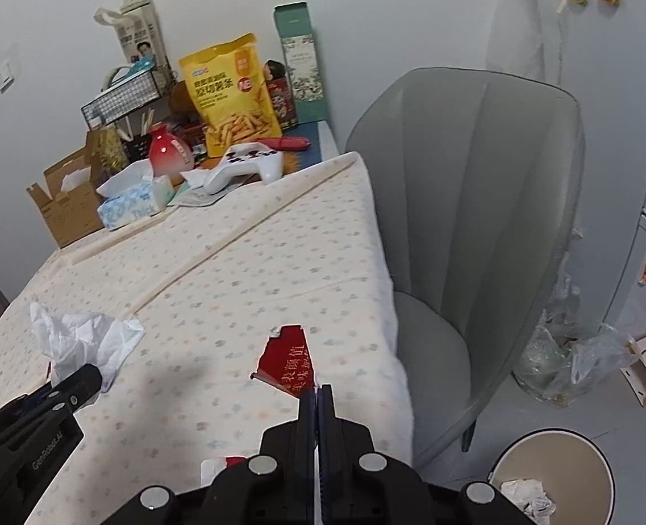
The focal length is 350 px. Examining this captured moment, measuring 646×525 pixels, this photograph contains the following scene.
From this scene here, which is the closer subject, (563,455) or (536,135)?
(536,135)

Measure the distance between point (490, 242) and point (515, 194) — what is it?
0.313ft

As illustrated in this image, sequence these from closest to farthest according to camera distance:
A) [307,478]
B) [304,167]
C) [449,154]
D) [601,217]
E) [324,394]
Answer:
[307,478], [324,394], [449,154], [304,167], [601,217]

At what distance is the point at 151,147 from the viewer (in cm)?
69.0

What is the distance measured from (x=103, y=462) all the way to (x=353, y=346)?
243 mm

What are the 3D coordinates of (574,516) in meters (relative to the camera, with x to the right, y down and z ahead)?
(0.485, 0.448, 0.389)

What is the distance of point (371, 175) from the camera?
67.3cm

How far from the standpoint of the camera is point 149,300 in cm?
38.8

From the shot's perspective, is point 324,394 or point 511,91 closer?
point 324,394

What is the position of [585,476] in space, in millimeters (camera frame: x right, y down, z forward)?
(474, 353, 395)

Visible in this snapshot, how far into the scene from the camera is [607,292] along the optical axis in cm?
78.8

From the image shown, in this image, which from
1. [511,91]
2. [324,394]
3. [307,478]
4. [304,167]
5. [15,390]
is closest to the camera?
[307,478]

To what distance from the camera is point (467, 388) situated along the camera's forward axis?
528 millimetres

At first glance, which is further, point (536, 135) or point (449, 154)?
point (449, 154)

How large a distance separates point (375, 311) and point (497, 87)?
439 mm

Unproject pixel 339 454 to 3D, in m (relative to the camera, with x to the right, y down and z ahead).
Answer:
(0.005, 0.049, 0.079)

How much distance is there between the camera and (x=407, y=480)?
65mm

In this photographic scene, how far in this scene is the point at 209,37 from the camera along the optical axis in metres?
0.828

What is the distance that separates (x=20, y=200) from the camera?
102.7cm

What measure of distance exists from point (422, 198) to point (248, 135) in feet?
1.452

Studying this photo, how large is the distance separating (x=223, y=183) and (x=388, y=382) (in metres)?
0.493

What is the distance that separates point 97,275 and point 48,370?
0.184 meters

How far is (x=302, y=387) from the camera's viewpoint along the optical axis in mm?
124
